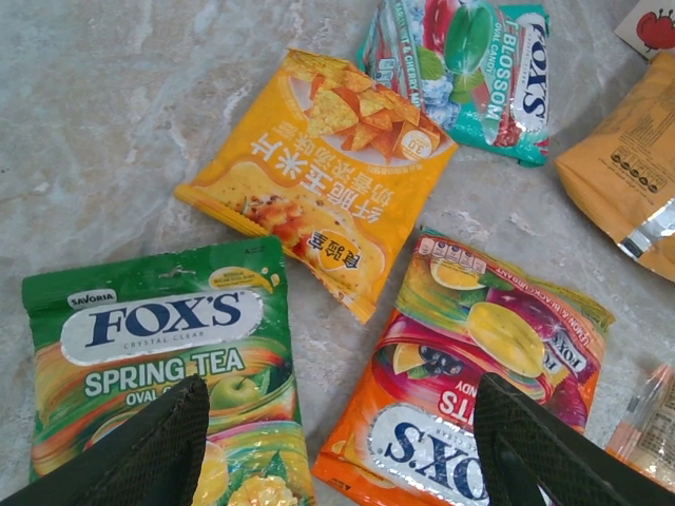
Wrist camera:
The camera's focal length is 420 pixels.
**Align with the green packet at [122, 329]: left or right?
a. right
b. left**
b

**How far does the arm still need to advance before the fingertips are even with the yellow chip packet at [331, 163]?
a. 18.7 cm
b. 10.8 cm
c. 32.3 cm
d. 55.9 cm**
a

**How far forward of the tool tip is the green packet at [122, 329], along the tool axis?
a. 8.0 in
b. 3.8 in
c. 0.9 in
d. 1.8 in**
b

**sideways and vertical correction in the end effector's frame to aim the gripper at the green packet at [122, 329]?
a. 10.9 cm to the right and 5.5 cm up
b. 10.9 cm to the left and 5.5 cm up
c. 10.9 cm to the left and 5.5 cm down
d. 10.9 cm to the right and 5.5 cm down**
c

